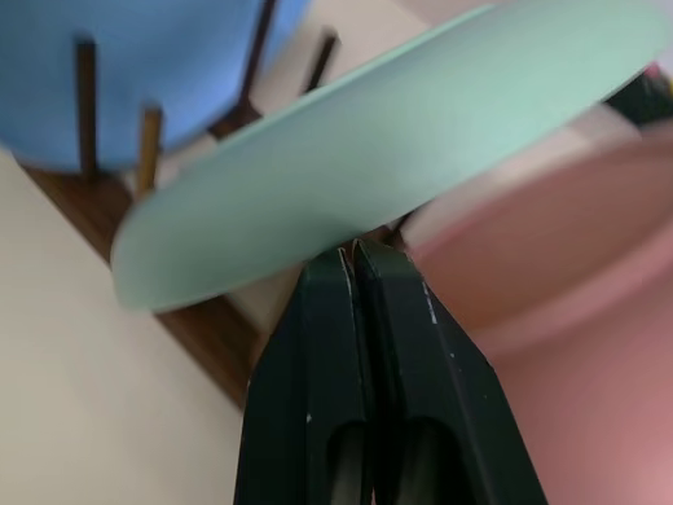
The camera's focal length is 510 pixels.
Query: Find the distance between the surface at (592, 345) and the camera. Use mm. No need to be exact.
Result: 103
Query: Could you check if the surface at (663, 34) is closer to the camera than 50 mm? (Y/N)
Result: N
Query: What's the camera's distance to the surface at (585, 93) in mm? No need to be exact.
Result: 102
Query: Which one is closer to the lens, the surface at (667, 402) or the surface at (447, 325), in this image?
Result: surface at (447, 325)
